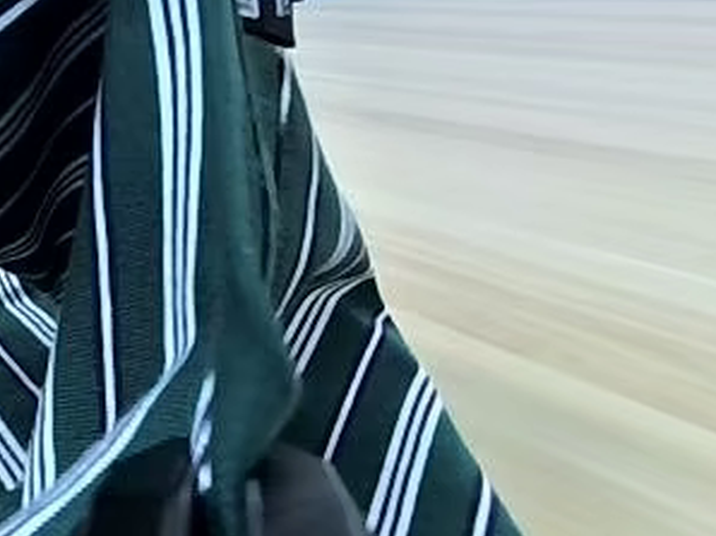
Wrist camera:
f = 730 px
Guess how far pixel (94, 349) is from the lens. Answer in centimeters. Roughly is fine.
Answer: ~11 cm
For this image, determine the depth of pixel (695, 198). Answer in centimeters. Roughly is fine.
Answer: ~33 cm
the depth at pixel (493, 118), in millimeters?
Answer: ~457 mm
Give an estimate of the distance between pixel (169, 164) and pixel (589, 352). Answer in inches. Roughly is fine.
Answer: ~6 in
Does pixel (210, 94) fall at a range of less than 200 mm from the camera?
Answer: yep
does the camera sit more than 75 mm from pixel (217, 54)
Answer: yep
